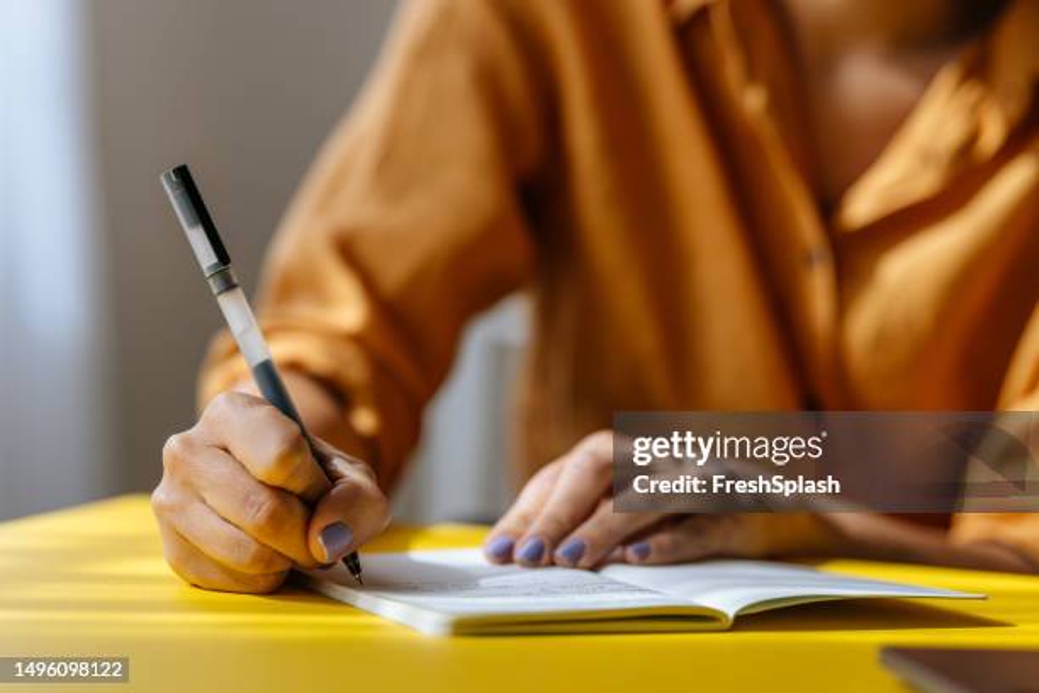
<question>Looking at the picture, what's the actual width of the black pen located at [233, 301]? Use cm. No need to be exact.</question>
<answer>1 cm</answer>
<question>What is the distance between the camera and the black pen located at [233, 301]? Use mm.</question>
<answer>673 mm</answer>
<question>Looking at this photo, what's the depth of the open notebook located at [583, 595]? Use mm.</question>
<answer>637 mm</answer>
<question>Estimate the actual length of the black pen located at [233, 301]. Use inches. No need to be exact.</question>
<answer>6 in</answer>
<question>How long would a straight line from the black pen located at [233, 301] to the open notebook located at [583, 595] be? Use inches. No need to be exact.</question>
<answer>6 in</answer>
